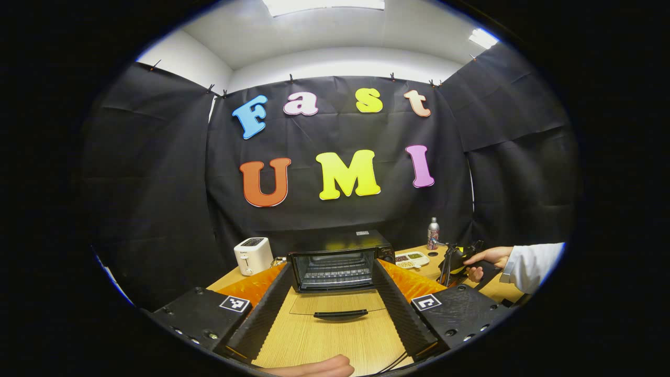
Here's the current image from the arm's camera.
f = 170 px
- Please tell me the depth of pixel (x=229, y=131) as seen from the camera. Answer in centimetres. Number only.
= 88.8
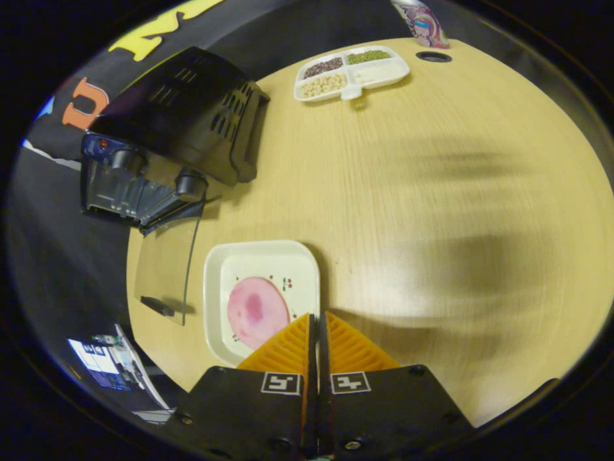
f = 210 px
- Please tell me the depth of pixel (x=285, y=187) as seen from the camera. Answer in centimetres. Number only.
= 20.4
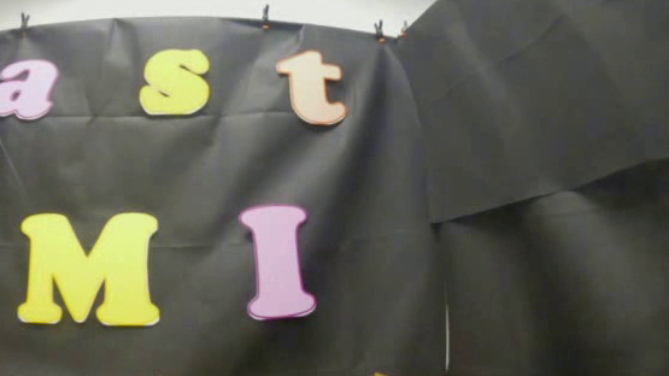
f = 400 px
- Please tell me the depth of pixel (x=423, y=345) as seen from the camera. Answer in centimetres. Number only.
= 87.4
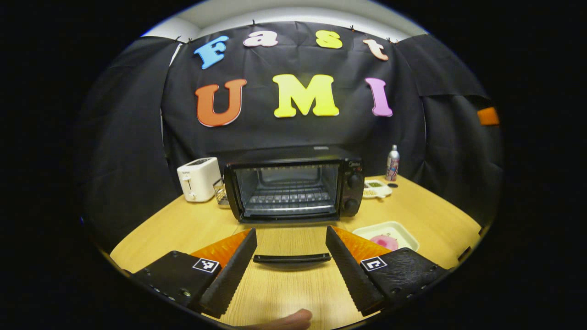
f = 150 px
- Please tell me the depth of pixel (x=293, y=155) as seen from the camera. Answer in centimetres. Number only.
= 36.7
